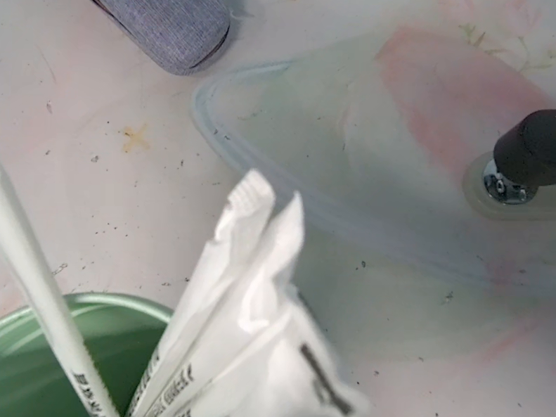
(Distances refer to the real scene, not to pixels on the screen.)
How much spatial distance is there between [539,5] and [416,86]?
3.69 inches

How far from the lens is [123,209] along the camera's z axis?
301 mm

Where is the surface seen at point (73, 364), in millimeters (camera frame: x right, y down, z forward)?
(-55, 39, 123)

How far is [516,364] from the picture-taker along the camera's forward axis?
0.828 feet

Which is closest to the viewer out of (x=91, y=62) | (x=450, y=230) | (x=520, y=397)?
(x=520, y=397)

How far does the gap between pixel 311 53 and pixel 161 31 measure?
0.329 ft

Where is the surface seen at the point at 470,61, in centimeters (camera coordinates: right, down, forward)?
(11.9, -8.6, 31.0)

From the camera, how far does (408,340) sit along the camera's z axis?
260 mm

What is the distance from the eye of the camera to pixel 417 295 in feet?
0.88

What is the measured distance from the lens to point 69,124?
325 millimetres

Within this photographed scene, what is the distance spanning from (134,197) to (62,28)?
150 mm

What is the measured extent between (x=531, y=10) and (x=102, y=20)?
0.969 feet

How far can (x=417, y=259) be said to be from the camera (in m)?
0.27

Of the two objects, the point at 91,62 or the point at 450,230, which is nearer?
the point at 450,230

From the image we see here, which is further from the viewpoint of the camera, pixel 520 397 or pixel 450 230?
pixel 450 230

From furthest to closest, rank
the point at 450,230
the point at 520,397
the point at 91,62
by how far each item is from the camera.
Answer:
1. the point at 91,62
2. the point at 450,230
3. the point at 520,397

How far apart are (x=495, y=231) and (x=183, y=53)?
0.21 m

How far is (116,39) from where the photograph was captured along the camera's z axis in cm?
34.4

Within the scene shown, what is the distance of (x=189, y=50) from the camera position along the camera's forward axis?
30.3 cm

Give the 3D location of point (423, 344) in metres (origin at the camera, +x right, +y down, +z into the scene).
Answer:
(0.077, 0.068, 0.259)

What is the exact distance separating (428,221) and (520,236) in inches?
1.90

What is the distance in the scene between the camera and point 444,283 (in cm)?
26.8
